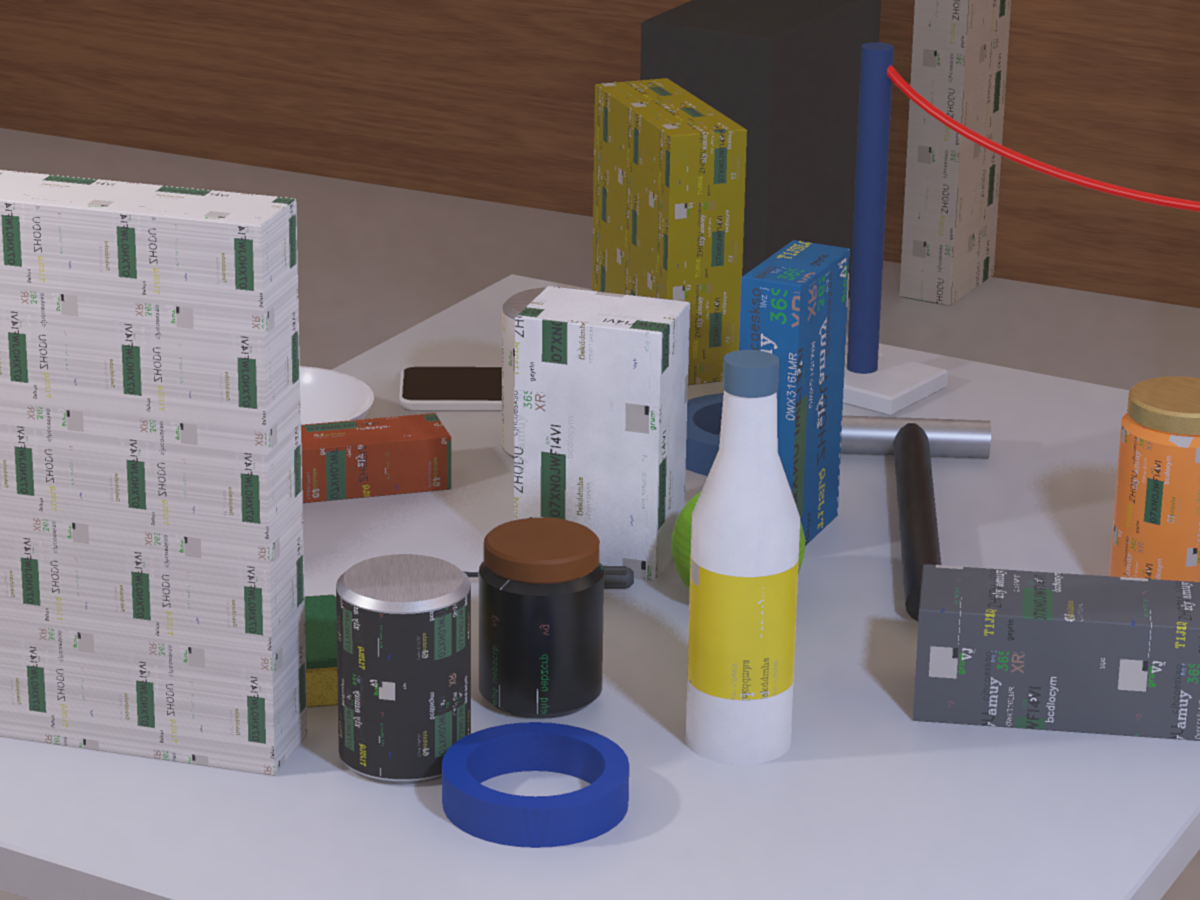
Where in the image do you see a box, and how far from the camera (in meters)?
(671, 210), 2.284 meters

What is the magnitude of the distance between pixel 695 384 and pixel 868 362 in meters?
0.130

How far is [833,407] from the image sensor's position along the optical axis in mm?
2062

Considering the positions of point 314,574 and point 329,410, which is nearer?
point 314,574

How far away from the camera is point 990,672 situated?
1.803 m

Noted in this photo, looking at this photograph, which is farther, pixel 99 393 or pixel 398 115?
pixel 398 115

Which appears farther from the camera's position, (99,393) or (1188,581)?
(1188,581)

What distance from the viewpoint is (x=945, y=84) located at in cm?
476.4

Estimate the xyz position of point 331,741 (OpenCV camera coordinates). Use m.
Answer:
(-0.152, 0.165, 1.785)

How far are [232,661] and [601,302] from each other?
0.397 m

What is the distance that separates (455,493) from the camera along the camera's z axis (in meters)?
2.135

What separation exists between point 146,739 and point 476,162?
3.656 m

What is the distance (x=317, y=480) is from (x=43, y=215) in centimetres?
48.5

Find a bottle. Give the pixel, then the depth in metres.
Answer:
(743,580), 1.725 metres

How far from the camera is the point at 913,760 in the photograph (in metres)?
1.774

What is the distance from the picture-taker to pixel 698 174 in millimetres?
2282

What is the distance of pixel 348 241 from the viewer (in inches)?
202.67

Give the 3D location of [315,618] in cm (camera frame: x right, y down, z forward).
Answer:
(-16.9, 10.0, 186.7)

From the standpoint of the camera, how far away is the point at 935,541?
201.4 centimetres
